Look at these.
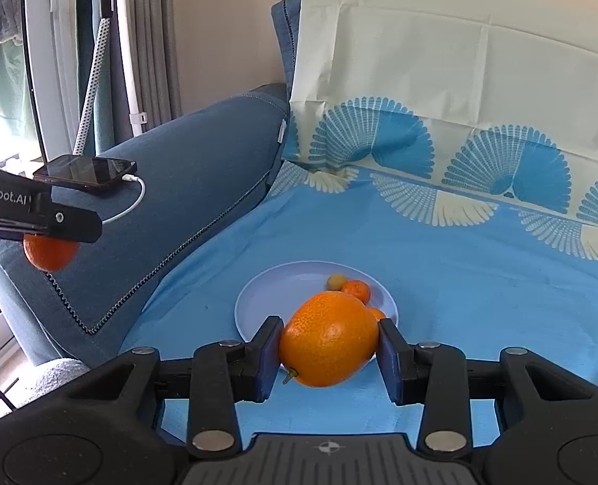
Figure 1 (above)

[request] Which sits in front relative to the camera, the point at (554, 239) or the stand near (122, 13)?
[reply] the point at (554, 239)
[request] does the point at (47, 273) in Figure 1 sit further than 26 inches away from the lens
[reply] no
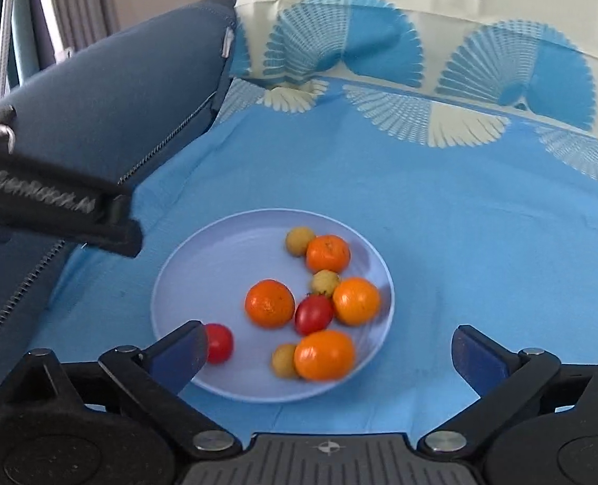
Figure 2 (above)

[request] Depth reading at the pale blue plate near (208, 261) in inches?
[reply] 13.8 inches
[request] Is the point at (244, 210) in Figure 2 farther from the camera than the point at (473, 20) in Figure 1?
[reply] no
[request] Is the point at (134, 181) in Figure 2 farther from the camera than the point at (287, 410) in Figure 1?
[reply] yes
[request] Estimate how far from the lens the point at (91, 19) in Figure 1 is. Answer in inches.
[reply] 31.0 inches
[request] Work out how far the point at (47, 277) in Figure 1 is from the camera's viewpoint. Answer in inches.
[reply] 13.8 inches
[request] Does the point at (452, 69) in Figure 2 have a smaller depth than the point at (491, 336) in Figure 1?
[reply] no
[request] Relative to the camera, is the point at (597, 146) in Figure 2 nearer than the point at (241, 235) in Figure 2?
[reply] no
